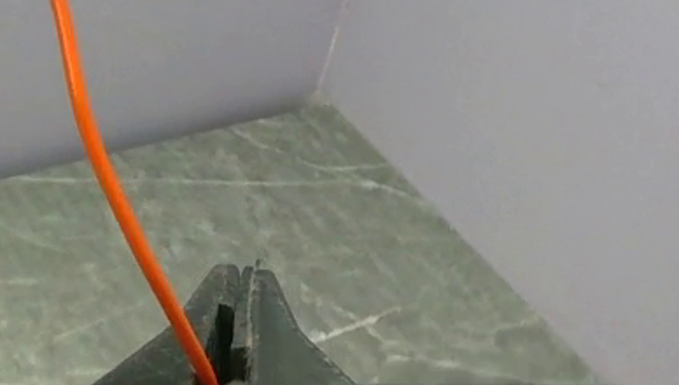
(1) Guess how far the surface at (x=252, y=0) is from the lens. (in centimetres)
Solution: 76.4
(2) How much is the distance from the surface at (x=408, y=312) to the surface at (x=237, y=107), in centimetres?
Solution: 31.6
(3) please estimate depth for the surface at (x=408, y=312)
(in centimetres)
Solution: 67.7
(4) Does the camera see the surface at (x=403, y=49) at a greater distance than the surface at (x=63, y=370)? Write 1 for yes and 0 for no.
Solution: 1
